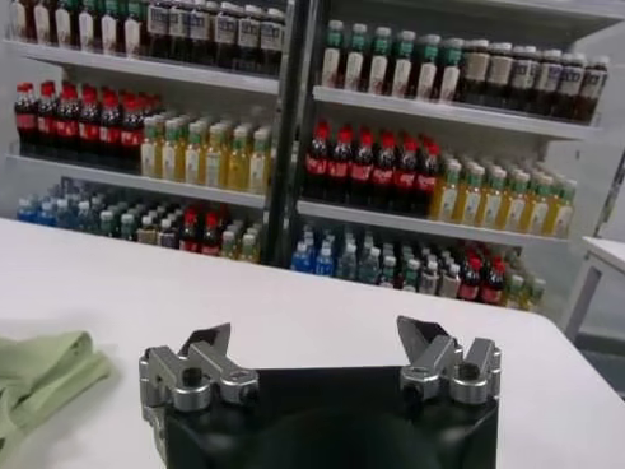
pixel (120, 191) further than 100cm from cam Yes.
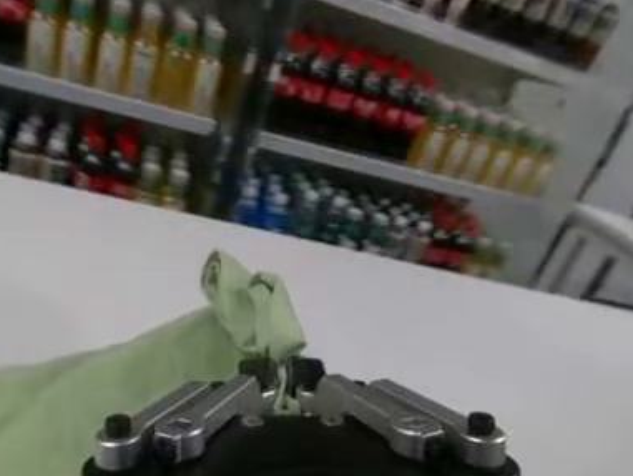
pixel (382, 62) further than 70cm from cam Yes.
